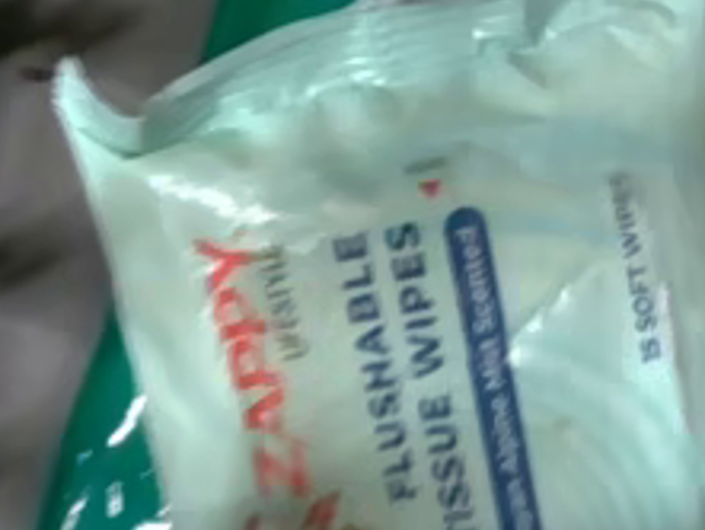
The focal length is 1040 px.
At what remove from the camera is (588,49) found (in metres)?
0.122

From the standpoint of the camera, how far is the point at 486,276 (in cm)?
12.0

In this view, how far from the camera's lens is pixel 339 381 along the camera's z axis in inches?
4.82

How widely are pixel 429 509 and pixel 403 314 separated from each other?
24 mm

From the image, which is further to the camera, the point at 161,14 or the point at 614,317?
the point at 161,14

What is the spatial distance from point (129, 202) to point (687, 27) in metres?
0.068

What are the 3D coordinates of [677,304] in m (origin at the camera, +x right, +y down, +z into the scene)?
(0.037, 0.005, 0.123)

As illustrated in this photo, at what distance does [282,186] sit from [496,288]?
27 mm

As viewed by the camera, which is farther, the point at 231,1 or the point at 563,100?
the point at 231,1

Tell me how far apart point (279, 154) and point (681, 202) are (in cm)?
4.6

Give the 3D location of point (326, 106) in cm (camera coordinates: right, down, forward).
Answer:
(-0.3, -1.8, 12.1)

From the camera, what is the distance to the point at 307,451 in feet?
0.409

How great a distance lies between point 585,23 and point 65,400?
0.089 metres

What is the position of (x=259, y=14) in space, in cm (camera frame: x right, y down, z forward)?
(-1.3, -3.4, 14.3)

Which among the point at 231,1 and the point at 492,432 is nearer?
the point at 492,432

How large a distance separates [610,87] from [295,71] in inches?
1.41

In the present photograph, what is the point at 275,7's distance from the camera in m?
0.142

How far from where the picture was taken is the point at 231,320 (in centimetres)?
12.4

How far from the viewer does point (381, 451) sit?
12.3cm

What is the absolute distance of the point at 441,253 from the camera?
12.0cm

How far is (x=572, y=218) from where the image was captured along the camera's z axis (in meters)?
0.121
